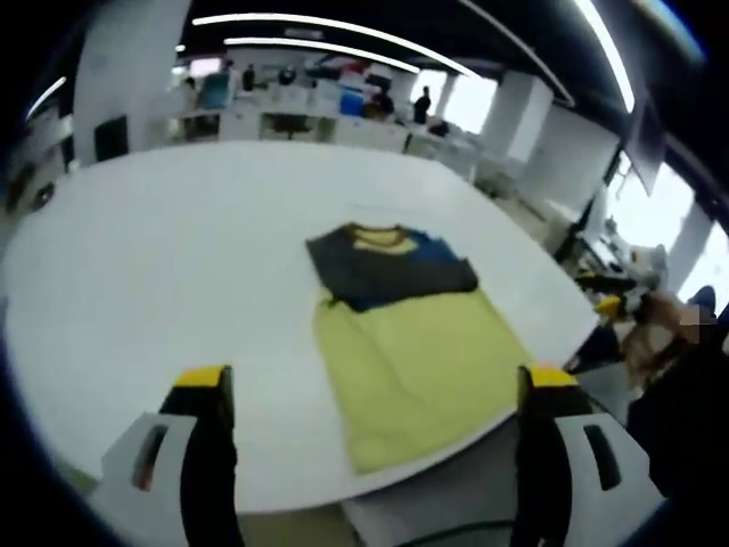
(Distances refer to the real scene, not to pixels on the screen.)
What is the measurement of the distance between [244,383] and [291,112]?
240.5 cm

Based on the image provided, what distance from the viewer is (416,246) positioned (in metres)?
0.532

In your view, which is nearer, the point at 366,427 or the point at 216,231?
the point at 366,427

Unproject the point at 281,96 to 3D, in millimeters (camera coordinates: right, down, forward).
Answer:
(-865, -1614, 1742)

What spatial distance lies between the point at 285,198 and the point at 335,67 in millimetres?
6577

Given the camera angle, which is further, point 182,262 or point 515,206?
point 515,206

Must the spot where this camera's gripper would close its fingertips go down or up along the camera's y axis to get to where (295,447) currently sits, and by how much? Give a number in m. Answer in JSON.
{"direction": "down", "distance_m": 0.142}

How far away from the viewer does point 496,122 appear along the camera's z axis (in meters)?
3.603

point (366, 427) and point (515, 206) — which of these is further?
point (515, 206)

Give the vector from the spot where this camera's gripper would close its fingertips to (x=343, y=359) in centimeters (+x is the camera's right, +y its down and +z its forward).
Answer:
(-3.6, 6.7, 17.0)

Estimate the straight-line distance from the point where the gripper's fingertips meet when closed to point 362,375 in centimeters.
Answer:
18.2

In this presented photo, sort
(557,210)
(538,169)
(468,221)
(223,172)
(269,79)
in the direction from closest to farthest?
(223,172)
(468,221)
(557,210)
(538,169)
(269,79)

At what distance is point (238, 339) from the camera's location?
27.3 centimetres

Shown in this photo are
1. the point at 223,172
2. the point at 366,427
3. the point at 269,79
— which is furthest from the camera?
the point at 269,79

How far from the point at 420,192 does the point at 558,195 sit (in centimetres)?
469.6

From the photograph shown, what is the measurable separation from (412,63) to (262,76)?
4.168 meters

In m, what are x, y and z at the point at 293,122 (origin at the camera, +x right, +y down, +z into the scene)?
(-1.061, -1.915, 2.658)

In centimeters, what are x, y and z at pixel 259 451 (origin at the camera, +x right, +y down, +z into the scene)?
(-12.1, 19.5, 17.9)

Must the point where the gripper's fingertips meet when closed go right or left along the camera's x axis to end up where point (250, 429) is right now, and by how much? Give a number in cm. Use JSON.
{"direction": "left", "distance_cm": 13.3}

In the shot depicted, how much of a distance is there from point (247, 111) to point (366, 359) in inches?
92.26

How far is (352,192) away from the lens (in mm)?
680

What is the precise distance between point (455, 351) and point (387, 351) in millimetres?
112

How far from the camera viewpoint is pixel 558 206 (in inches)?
79.05

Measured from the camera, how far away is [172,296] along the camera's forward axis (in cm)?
27.5

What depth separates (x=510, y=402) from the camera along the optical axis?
0.293m

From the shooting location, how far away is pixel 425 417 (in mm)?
258

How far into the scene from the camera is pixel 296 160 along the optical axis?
0.782 m
